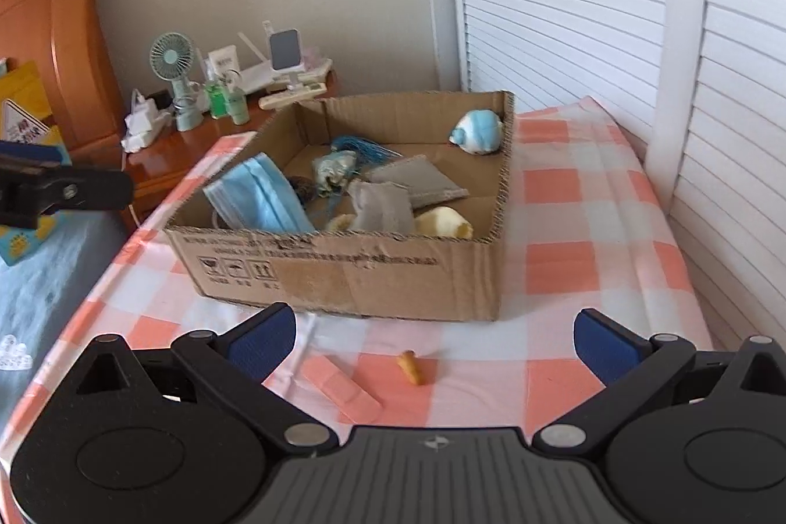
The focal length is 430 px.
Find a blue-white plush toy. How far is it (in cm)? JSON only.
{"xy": [478, 134], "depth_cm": 42.4}
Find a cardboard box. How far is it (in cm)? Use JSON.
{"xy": [339, 273], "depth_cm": 27.6}
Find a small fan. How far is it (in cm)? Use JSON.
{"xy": [171, 52], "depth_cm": 73.8}
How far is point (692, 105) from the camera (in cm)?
34.4
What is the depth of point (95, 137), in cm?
73.3
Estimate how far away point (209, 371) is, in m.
0.070
